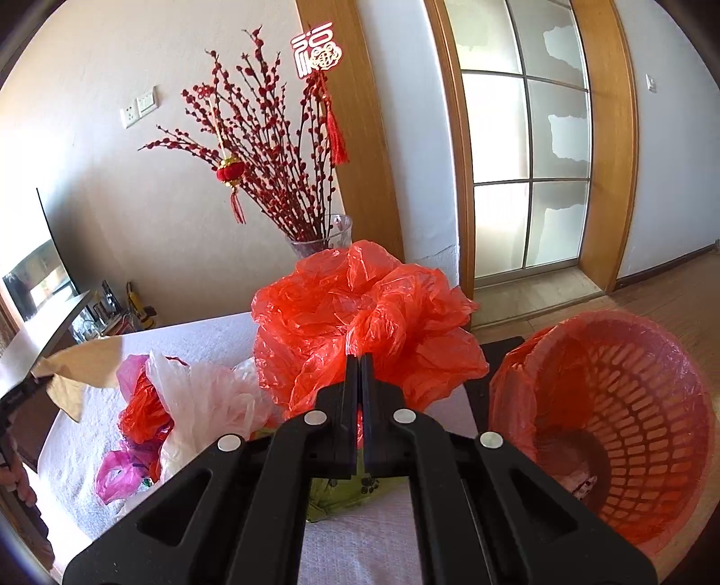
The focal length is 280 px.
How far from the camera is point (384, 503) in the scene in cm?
16.4

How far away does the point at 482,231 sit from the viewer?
1222 millimetres

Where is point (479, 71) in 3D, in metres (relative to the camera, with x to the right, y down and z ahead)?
(0.494, -0.909, 0.785)

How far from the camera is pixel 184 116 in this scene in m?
0.609

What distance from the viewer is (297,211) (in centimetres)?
47.0

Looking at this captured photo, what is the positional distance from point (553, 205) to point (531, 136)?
0.395 metres

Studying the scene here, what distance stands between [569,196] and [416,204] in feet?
3.286

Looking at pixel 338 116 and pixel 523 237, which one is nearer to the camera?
pixel 338 116

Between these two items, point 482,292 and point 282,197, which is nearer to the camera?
point 282,197

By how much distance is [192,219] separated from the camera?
31.97 inches

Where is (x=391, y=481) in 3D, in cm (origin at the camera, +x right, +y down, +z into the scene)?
(2.4, 14.2, 17.3)

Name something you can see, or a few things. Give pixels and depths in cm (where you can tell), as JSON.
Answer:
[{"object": "red branches", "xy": [270, 149]}, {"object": "vase", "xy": [335, 232], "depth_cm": 52.4}, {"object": "red-and-gold ornament", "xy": [316, 51]}]

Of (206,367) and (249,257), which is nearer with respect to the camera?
(206,367)

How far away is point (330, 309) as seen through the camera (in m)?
0.175

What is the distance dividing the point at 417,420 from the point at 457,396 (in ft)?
0.593

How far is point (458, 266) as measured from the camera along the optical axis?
0.976m

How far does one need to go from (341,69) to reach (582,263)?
64.41 inches

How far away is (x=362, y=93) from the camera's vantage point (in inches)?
24.35
